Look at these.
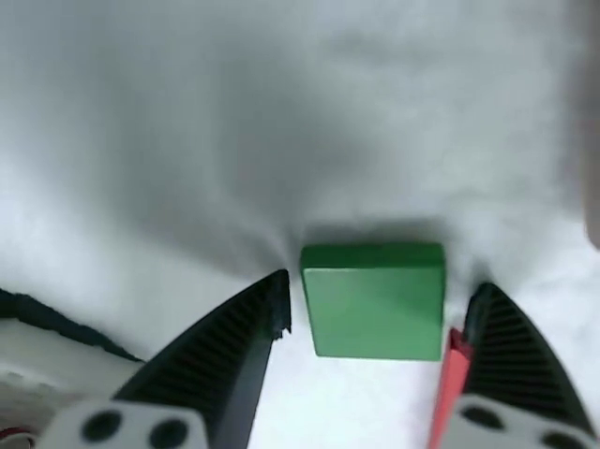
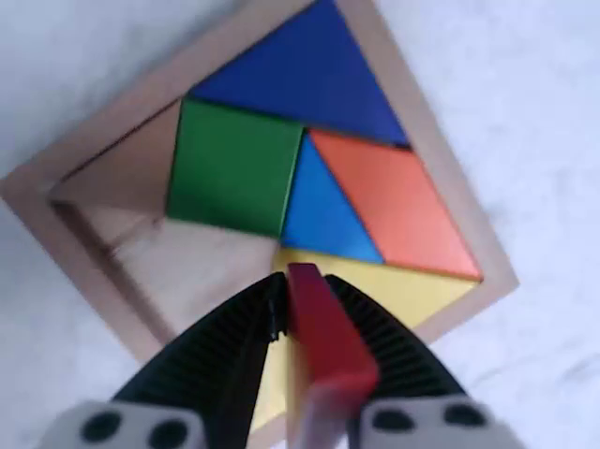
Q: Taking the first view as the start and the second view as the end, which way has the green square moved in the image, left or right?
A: left
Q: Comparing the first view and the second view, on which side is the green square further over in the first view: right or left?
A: right
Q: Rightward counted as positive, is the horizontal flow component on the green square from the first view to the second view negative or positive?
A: negative
